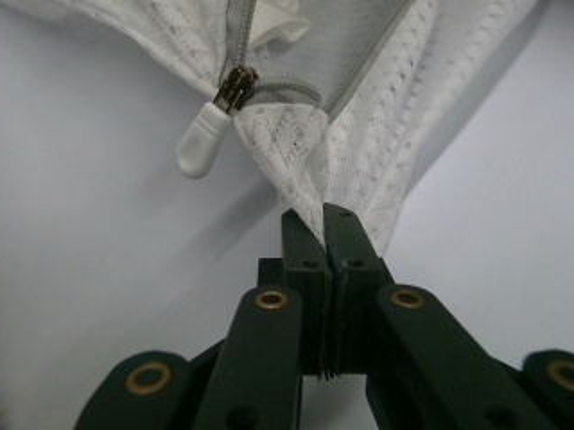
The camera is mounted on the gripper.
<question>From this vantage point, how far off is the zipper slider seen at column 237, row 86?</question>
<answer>around 9.8 centimeters</answer>
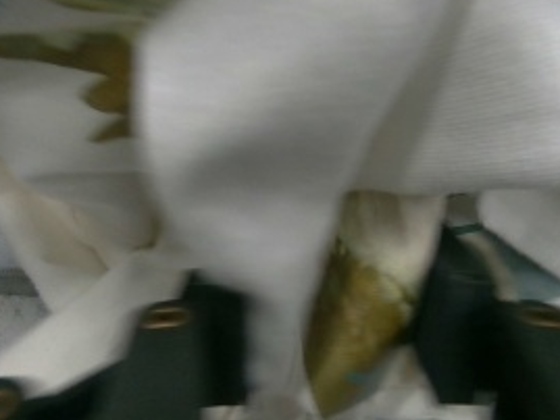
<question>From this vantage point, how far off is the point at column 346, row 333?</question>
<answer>around 8.2 centimeters</answer>
